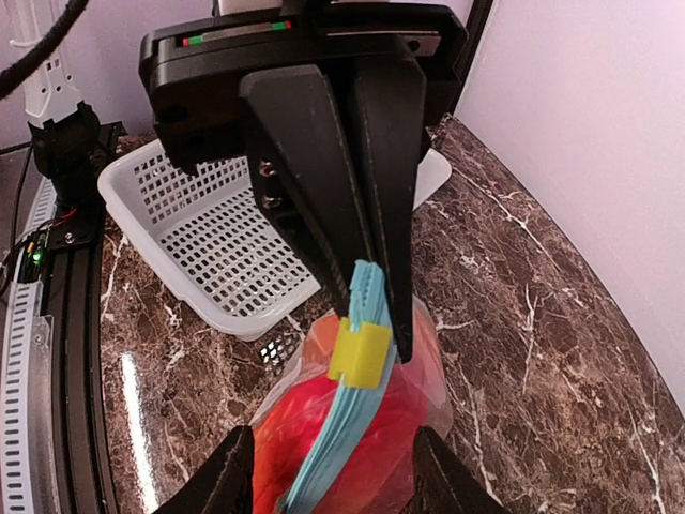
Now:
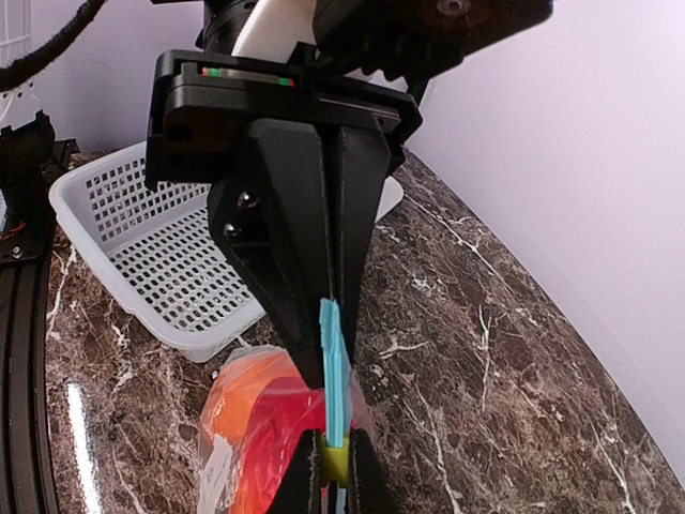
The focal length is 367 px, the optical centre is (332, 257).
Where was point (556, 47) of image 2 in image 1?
[606, 17]
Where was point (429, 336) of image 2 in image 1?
[475, 315]
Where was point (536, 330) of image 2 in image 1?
[582, 311]
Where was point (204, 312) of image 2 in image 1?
[254, 291]
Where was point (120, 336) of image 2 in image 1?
[172, 316]
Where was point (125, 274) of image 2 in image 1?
[176, 255]
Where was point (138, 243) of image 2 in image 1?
[188, 224]
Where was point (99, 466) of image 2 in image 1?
[151, 440]
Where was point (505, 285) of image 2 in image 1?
[553, 263]
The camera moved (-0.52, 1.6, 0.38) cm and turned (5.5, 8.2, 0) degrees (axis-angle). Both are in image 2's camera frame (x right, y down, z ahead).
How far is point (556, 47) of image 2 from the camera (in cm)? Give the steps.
Same point in image 1: (606, 17)
Lens distortion: too large to triangulate
Depth by eye: about 48.5 cm
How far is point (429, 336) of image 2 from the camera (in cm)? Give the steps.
Same point in image 1: (475, 315)
Lens distortion: too large to triangulate
Depth by eye: about 42.6 cm
